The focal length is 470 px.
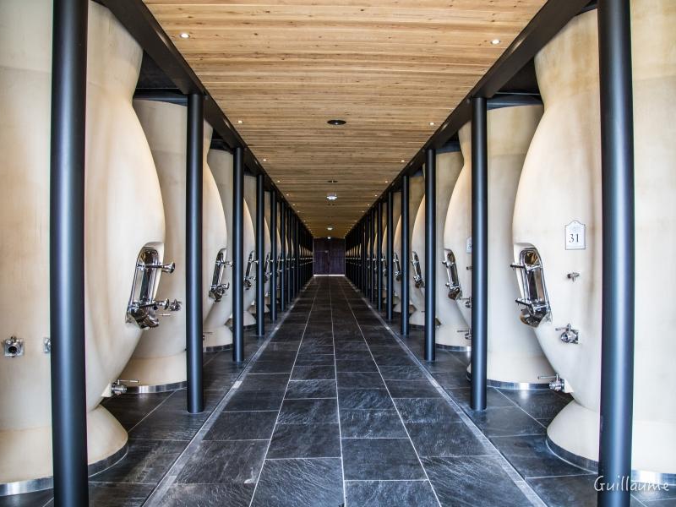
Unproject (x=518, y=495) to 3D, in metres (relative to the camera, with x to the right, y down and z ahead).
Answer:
(0.95, 1.27, 2.45)

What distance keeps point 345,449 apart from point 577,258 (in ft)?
6.21

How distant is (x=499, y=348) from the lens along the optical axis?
15.1 feet

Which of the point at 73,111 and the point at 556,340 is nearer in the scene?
the point at 73,111

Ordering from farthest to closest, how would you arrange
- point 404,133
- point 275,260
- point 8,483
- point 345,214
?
point 345,214 > point 275,260 > point 404,133 > point 8,483

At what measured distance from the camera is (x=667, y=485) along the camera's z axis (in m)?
2.48

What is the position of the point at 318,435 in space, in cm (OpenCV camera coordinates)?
(-14, 129, 334)

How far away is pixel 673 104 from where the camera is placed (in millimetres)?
2466

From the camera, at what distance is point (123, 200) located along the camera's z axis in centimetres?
288

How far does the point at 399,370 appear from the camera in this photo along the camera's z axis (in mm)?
5281

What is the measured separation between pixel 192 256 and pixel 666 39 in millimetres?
3422

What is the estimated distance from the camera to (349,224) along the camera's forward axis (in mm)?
20213

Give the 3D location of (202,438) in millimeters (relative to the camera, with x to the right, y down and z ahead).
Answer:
(-942, 1286, 3322)

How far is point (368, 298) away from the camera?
14.0m

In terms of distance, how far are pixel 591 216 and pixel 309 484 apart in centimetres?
222

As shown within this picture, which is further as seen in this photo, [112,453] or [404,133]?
[404,133]

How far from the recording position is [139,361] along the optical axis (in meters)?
4.60

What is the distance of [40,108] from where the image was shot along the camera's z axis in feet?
8.39

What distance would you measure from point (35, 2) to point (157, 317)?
6.67 ft

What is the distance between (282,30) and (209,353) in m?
4.36

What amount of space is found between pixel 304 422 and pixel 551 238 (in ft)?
7.29

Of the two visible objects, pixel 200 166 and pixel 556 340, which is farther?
pixel 200 166

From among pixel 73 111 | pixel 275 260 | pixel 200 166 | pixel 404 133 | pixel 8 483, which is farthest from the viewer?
pixel 275 260
